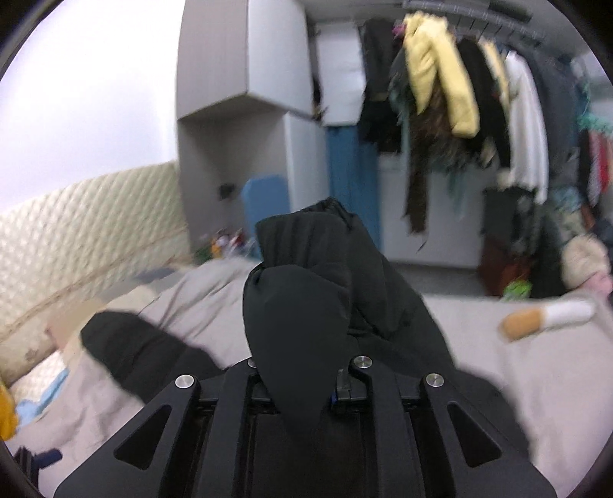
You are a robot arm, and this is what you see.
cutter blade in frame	No
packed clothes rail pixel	(460, 95)
